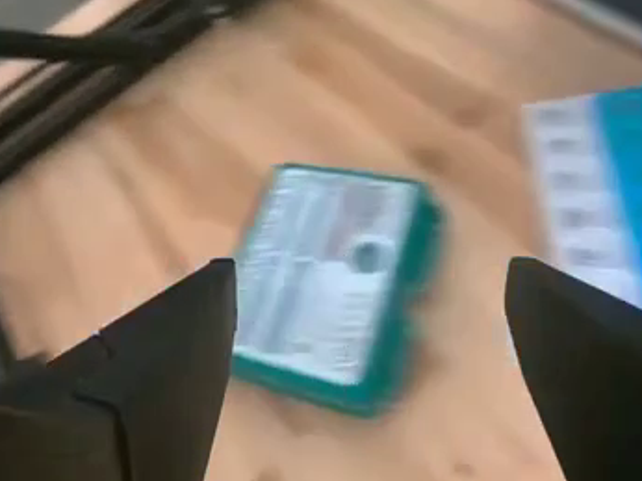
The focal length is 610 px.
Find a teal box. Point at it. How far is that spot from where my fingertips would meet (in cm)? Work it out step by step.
Where the fingertips would meet: at (372, 282), depth ~ 10.9 cm
Teal box: at (340, 249), depth ~ 37.4 cm
Ahead = object depth - fingertip depth = 37.4 - 10.9 = 26.5 cm
Right of the fingertips ~ 0.6 cm
Down from the fingertips ~ 2.5 cm
Distance = sqrt(ahead**2 + right**2 + down**2) = sqrt(26.5**2 + 0.6**2 + 2.5**2) = 26.6 cm
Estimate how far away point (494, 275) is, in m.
0.389
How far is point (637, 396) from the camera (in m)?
0.070
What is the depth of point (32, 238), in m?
0.526
